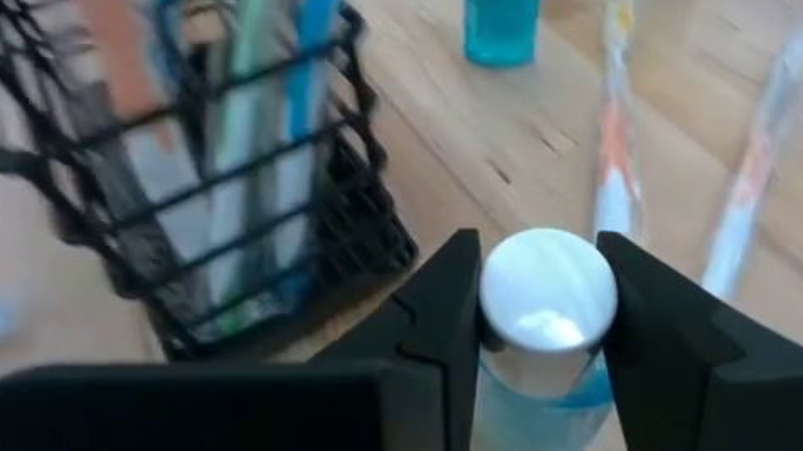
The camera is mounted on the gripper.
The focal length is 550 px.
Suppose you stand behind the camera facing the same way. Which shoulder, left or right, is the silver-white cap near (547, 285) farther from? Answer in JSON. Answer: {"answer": "left"}
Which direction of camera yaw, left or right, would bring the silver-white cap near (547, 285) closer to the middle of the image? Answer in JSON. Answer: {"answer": "right"}
